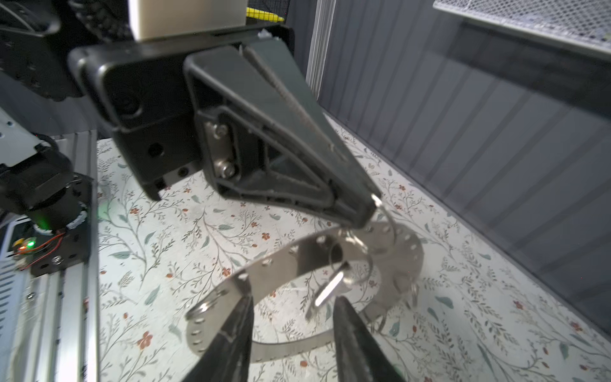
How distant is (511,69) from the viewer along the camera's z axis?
40.7cm

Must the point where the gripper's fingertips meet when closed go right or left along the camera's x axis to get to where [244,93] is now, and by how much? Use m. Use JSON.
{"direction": "left", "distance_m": 0.017}

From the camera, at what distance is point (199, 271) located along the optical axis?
37.2 centimetres

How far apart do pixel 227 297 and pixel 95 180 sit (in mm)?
554

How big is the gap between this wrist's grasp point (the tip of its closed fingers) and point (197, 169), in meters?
0.084

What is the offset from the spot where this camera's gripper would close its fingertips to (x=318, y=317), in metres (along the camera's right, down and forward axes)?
(0.040, 0.148, 0.250)

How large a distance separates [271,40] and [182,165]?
0.237 feet

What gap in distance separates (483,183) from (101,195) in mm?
850

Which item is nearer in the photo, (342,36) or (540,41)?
(540,41)

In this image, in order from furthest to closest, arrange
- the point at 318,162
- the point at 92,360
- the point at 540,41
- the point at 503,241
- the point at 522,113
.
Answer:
1. the point at 503,241
2. the point at 522,113
3. the point at 540,41
4. the point at 92,360
5. the point at 318,162

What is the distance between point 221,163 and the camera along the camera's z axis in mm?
106

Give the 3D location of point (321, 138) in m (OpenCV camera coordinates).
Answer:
(0.010, -0.016, 0.079)

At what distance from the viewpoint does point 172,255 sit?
15.17 inches

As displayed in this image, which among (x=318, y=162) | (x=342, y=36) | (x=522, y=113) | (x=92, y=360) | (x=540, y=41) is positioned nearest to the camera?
(x=318, y=162)

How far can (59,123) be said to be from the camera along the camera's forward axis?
22.03 inches

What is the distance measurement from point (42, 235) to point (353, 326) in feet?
1.789

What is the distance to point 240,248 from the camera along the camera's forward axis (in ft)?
1.342

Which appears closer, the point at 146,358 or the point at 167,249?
the point at 146,358

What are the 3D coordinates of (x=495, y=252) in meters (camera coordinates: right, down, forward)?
(0.442, 0.137, 0.471)

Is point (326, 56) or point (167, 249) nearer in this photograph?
point (167, 249)

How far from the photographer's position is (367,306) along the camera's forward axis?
0.172 metres

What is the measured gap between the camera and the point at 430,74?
0.526 meters

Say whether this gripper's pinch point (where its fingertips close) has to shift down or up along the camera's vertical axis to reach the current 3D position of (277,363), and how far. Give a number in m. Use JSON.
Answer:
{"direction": "down", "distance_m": 0.181}

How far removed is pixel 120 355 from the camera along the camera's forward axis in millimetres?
286

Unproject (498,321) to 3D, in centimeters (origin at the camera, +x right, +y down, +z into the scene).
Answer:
(35.5, 22.0, 37.2)

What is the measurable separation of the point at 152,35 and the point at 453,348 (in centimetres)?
49.6

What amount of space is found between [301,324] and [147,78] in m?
0.358
